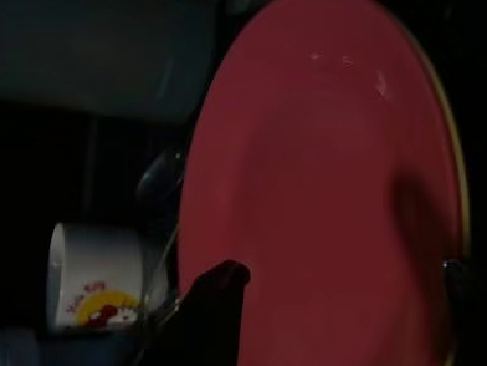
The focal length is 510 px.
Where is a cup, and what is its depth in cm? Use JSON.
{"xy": [102, 265], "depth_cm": 36.4}
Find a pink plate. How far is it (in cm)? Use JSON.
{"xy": [323, 181], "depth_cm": 20.4}
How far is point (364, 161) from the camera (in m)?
0.182
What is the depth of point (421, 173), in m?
0.146
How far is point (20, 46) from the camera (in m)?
0.292
